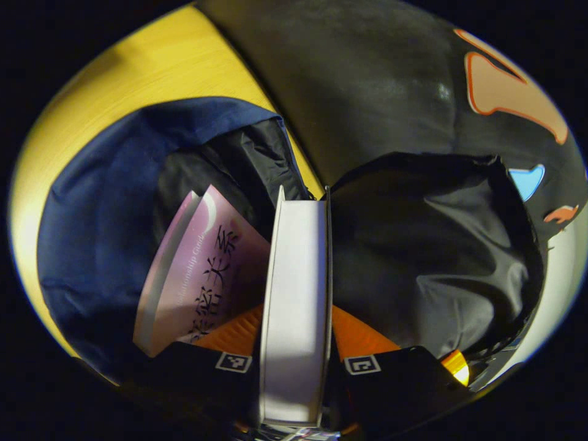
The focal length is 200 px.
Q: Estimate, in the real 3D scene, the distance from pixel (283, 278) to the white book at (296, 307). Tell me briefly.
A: Straight-line distance, pixel (283, 278) to the white book at (296, 307): 0.8 inches.
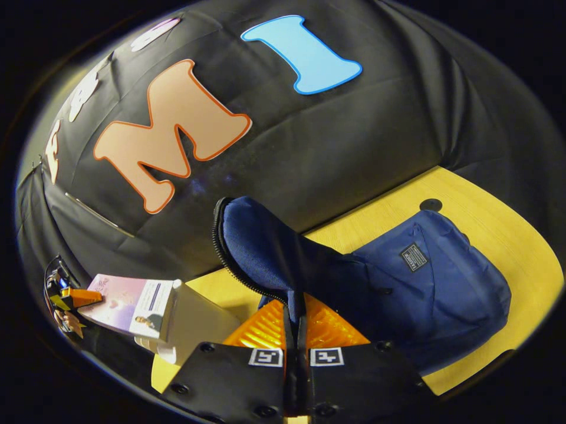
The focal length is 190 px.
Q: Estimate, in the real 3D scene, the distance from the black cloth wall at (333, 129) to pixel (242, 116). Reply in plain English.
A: Straight-line distance, the black cloth wall at (333, 129) to pixel (242, 116): 6.8 inches.
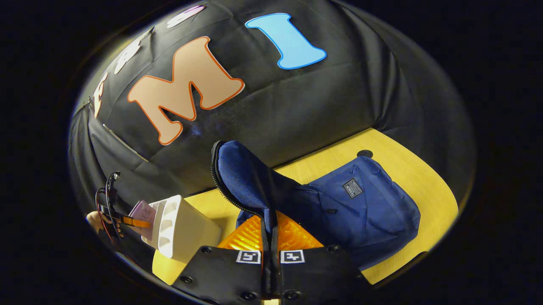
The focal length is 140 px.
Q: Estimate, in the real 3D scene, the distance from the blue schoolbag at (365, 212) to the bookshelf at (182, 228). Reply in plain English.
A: Straight-line distance, the blue schoolbag at (365, 212) to the bookshelf at (182, 228): 15.2 inches.
